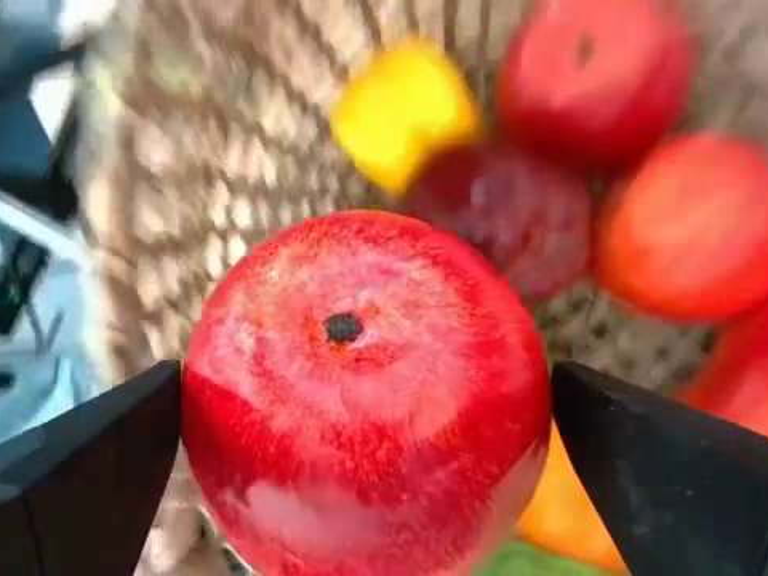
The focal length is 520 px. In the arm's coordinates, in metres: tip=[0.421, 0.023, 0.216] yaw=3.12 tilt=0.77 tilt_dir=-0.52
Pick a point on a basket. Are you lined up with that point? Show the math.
Basket: at (213, 162)
Where the gripper would land if it went straight down: (375, 380)
Offset right in the image ≈ -0.126 m
Offset up in the image ≈ 0.073 m
Image right, in the arm's axes = (cos(yaw), sin(yaw)) = (cos(3.12), sin(3.12)) = (-1.000, 0.022)
Image up, in the arm's axes = (-sin(yaw), cos(yaw)) = (-0.022, -1.000)
Move = offset right * image right + offset up * image up = -0.126 * (-1.000, 0.022) + 0.073 * (-0.022, -1.000) = (0.124, -0.076) m
New position = tip + move = (0.421, 0.023) + (0.124, -0.076) = (0.545, -0.053) m
Distance to move = sqrt(0.124^2 + (-0.076)^2) = 0.145 m
Lined up (within 0.02 m)? 0.145 >= 0.02, so no
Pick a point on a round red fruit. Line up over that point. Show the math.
Round red fruit: at (367, 391)
Where the gripper would land if it went straight down: (375, 380)
Offset right in the image ≈ 0.012 m
Offset up in the image ≈ 0.003 m
Image right, in the arm's axes = (cos(yaw), sin(yaw)) = (cos(3.12), sin(3.12)) = (-1.000, 0.022)
Image up, in the arm's axes = (-sin(yaw), cos(yaw)) = (-0.022, -1.000)
Move = offset right * image right + offset up * image up = 0.012 * (-1.000, 0.022) + 0.003 * (-0.022, -1.000) = (-0.012, -0.003) m
New position = tip + move = (0.421, 0.023) + (-0.012, -0.003) = (0.409, 0.020) m
Distance to move = sqrt((-0.012)^2 + (-0.003)^2) = 0.012 m
Lined up already (within 0.02 m)? 0.012 < 0.02, so yes
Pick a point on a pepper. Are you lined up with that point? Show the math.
Pepper: at (405, 112)
Where the gripper would land if it went straight down: (375, 380)
Offset right in the image ≈ -0.071 m (measured in the arm's xy plane; from this camera angle, the point appears right of the landing spot)
Offset up in the image ≈ 0.101 m
Image right, in the arm's axes = (cos(yaw), sin(yaw)) = (cos(3.12), sin(3.12)) = (-1.000, 0.022)
Image up, in the arm's axes = (-sin(yaw), cos(yaw)) = (-0.022, -1.000)
Move = offset right * image right + offset up * image up = -0.071 * (-1.000, 0.022) + 0.101 * (-0.022, -1.000) = (0.069, -0.103) m
New position = tip + move = (0.421, 0.023) + (0.069, -0.103) = (0.490, -0.080) m
Distance to move = sqrt(0.069^2 + (-0.103)^2) = 0.124 m
Lined up (within 0.02 m)? 0.124 >= 0.02, so no
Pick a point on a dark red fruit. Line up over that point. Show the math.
Dark red fruit: at (492, 192)
Where the gripper would land if it went straight down: (375, 380)
Offset right in the image ≈ -0.016 m (measured in the arm's xy plane; from this camera angle, the point appears right of the landing spot)
Offset up in the image ≈ 0.054 m
Image right, in the arm's axes = (cos(yaw), sin(yaw)) = (cos(3.12), sin(3.12)) = (-1.000, 0.022)
Image up, in the arm's axes = (-sin(yaw), cos(yaw)) = (-0.022, -1.000)
Move = offset right * image right + offset up * image up = -0.016 * (-1.000, 0.022) + 0.054 * (-0.022, -1.000) = (0.015, -0.054) m
New position = tip + move = (0.421, 0.023) + (0.015, -0.054) = (0.436, -0.031) m
Distance to move = sqrt(0.015^2 + (-0.054)^2) = 0.056 m
Lined up already (within 0.02 m)? 0.056 >= 0.02, so no
